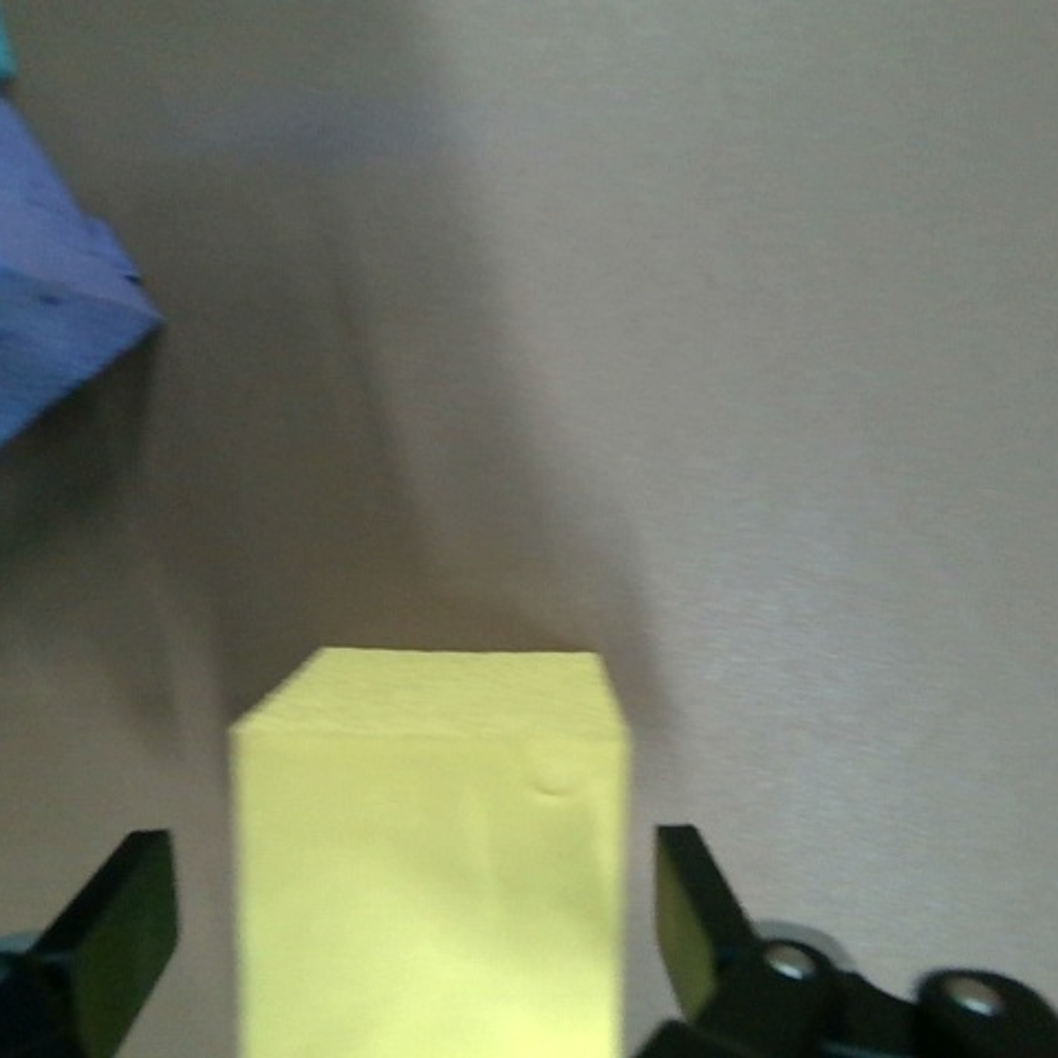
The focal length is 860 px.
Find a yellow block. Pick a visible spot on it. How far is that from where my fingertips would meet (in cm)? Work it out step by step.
Where the fingertips would meet: at (416, 843), depth ≈ 16.4 cm
Yellow block: at (430, 805), depth ≈ 11.9 cm
Ahead = object depth - fingertip depth = 11.9 - 16.4 = -4.5 cm
Right of the fingertips ≈ 0.5 cm
Down from the fingertips ≈ -2.2 cm
Straight-line distance = √(ahead² + right² + down²) = √((-4.5)² + 0.5² + (-2.2)²) = 5.0 cm
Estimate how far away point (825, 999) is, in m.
0.098
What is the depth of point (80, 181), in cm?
18.2
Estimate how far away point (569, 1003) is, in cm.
12.1
